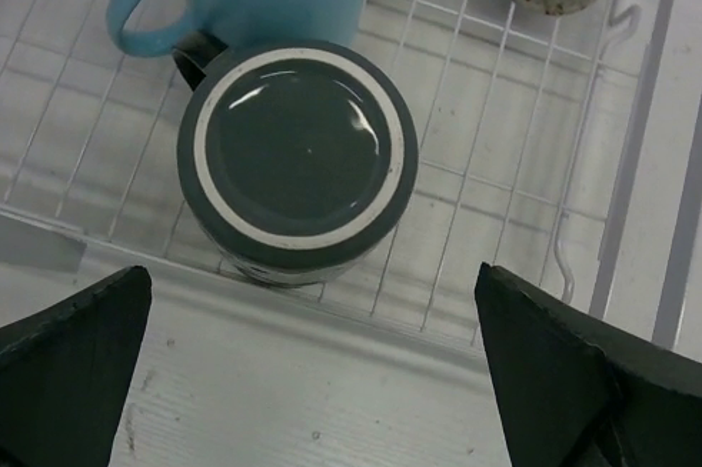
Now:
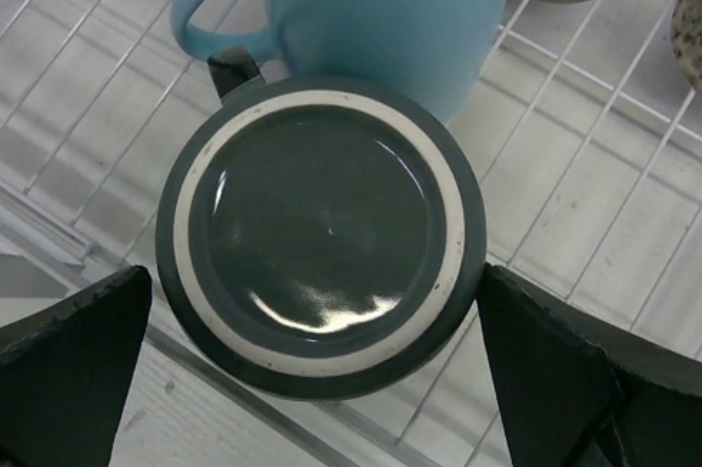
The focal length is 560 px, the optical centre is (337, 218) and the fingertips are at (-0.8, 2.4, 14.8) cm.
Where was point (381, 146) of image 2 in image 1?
[333, 82]
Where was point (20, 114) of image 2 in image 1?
out of view
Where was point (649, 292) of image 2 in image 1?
[518, 162]
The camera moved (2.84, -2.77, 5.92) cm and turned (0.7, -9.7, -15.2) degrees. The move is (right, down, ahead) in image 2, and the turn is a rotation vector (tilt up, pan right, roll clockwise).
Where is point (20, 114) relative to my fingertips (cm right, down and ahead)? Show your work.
Same point in image 1: out of view, so can't triangulate
Depth by eye ~ 28.7 cm
Right of the camera ~ -16.5 cm
Down from the camera ~ -5.4 cm
Offset = (right, down, depth) - fingertips = (-16.5, -5.4, 28.7) - (-0.8, 2.4, 14.8) = (-15.7, -7.8, 13.9) cm
If I closed now, would that point be between the fingertips? no
